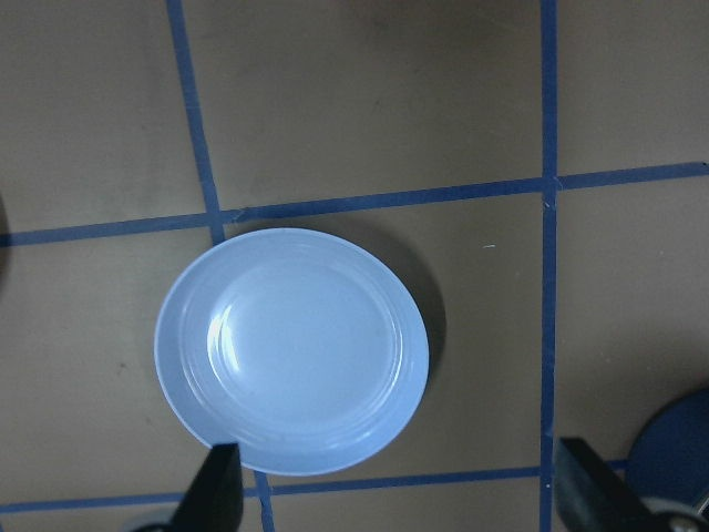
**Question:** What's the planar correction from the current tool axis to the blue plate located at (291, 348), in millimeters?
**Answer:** It's 63 millimeters left and 32 millimeters down.

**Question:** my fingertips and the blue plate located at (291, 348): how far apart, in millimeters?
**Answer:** It measures 244 millimeters.

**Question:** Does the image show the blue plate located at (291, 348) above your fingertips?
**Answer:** Yes.

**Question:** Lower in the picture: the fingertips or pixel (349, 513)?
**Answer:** In the picture, pixel (349, 513) appears lower than the fingertips.

